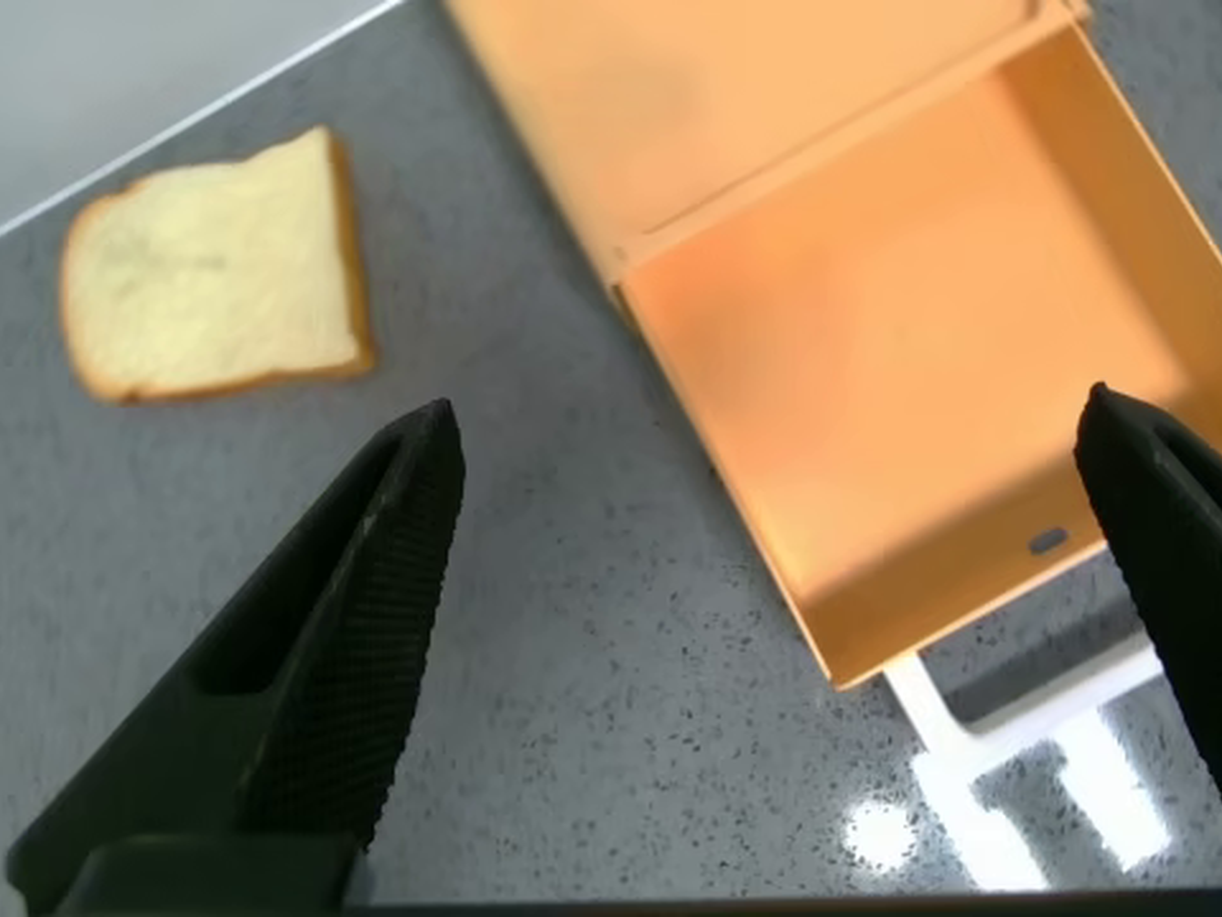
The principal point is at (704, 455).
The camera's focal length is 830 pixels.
x, y, z in cm of the pale bread slice relative to the camera (x right, y up, z backward)? -21.7, 8.3, -36.2
Roughly where is the handle relative to the camera, in cm? Use x right, y up, z backward for the axes and give x, y, z. 13.2, -9.3, -30.4
